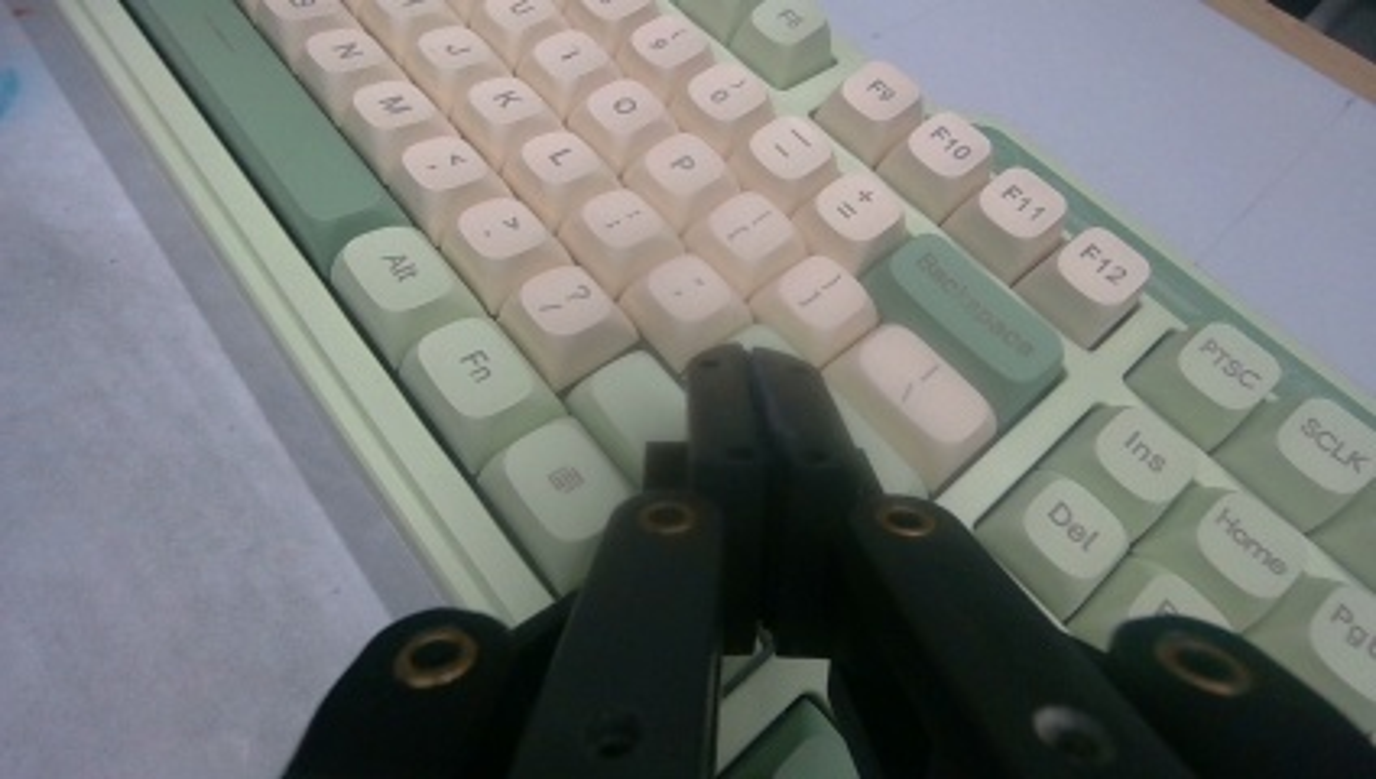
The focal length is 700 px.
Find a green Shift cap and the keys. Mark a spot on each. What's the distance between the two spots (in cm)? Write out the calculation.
Green Shift cap: at (627, 404), depth ~ 10.7 cm
Keys: at (683, 300), depth ~ 11.9 cm
Gap across the image ~ 1.9 cm
Depth gap = 11.9 - 10.7 = 1.2 cm
Total distance = sqrt(gap across the image**2 + depth gap**2) = sqrt(1.9**2 + 1.2**2) = 2.2 cm
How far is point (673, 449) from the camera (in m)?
0.09
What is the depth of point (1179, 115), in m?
0.24
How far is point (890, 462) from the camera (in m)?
0.11
